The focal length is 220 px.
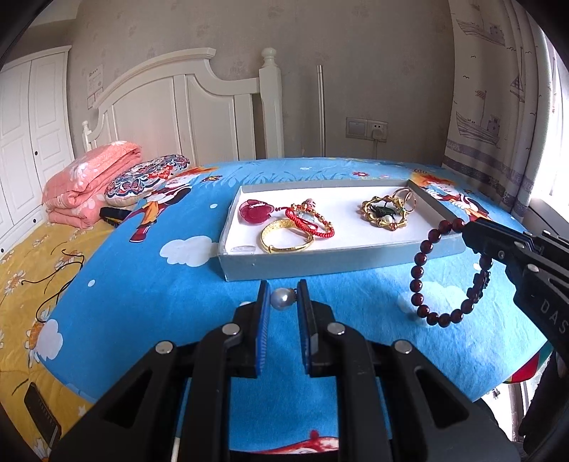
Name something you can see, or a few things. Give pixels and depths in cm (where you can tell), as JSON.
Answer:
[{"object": "pearl", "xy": [283, 299], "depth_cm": 11.9}, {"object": "grey tray", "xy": [320, 259], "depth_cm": 19.3}, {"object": "blue bedsheet", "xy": [149, 306], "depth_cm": 17.6}, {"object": "red bead bracelet", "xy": [427, 284]}]

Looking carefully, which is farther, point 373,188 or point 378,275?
point 373,188

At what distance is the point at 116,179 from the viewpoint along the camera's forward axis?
25.13 inches

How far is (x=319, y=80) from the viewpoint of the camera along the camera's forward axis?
2.133ft

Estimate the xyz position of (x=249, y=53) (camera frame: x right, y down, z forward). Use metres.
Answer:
(-0.147, -0.775, 0.695)

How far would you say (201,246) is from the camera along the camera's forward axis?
25.4 cm

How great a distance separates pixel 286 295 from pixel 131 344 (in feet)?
0.48

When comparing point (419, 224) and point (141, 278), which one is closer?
point (141, 278)

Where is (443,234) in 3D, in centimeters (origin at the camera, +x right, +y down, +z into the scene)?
(12.2, 0.0, 13.6)

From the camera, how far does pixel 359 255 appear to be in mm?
193

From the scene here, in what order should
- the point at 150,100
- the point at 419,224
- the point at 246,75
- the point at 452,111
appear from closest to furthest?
the point at 419,224 < the point at 452,111 < the point at 246,75 < the point at 150,100

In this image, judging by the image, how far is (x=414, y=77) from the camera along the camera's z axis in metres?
0.60

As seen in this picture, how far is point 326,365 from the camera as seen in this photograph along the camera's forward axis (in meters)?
0.07

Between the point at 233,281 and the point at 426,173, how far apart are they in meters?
0.55

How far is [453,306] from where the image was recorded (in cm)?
15.3

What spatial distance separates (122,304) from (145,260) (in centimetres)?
7.2

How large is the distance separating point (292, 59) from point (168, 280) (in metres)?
0.91

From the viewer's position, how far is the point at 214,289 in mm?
197
